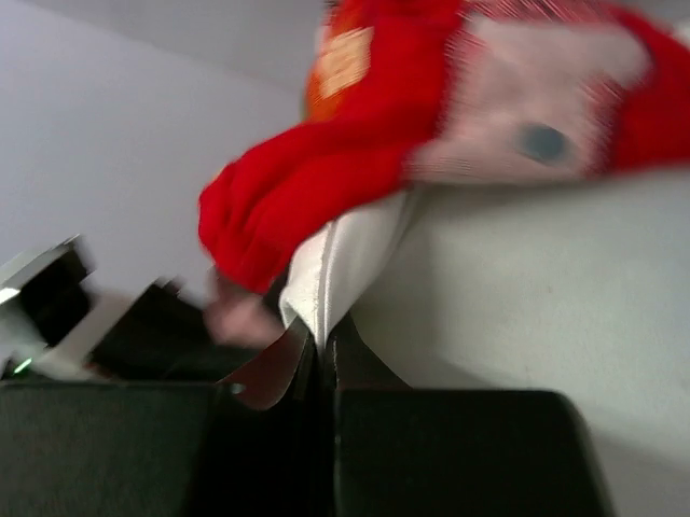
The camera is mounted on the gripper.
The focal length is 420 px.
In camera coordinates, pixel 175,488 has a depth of 29 mm.
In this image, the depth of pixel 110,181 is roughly 719 mm.
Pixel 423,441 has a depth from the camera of 31 mm.
